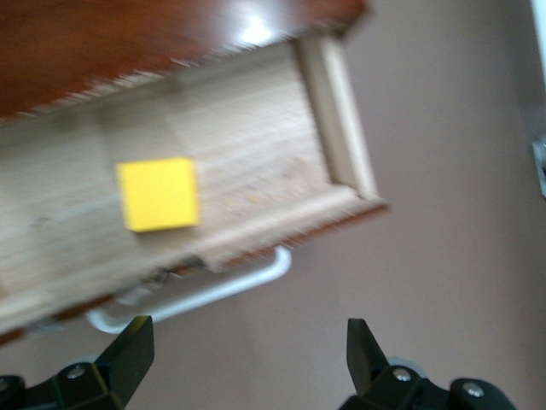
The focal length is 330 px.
### Estimate the small bright yellow cube block at x=158, y=188's real width, not how big it looks in the image. (in millimeters) Format: JSON
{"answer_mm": 52}

